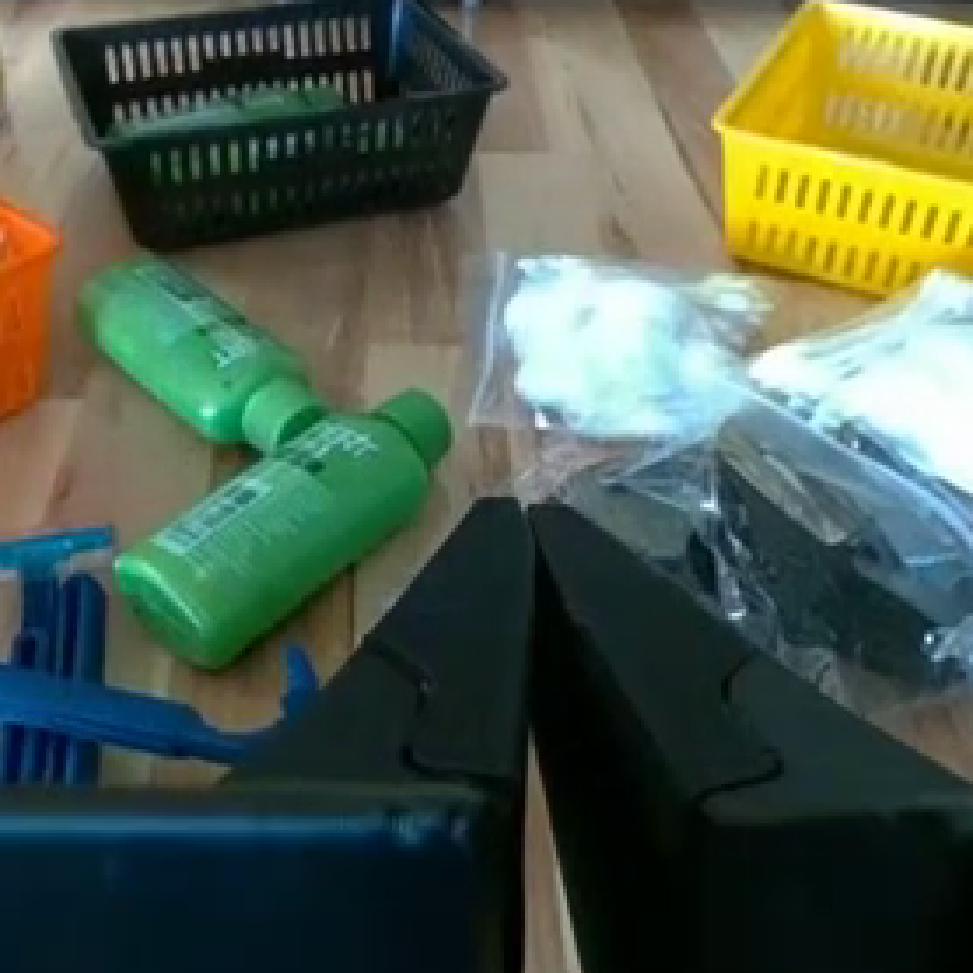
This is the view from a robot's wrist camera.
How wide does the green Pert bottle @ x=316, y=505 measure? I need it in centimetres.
Something like 3.6 centimetres.
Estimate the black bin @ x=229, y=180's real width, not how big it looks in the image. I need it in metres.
I'd put it at 0.150 metres.
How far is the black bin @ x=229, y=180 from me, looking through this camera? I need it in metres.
That's 0.418 metres.
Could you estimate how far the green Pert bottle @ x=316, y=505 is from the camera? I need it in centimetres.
29.0 centimetres from the camera.
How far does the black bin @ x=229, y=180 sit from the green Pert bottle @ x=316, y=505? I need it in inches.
About 6.8 inches.
